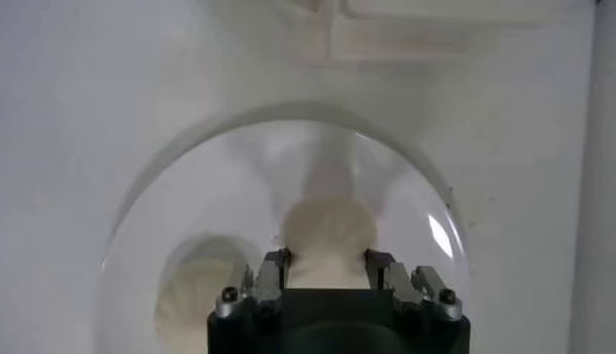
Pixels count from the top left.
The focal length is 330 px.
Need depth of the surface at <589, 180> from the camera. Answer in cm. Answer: That's 34.4 cm.
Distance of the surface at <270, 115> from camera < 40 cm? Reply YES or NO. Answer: YES
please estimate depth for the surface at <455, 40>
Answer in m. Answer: The surface at <455, 40> sits about 0.328 m away.
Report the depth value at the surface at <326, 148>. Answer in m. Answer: Somewhere near 0.290 m.
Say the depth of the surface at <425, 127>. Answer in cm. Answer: Somewhere near 32.1 cm.
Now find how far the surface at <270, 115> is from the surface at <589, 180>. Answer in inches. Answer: About 13.3 in.
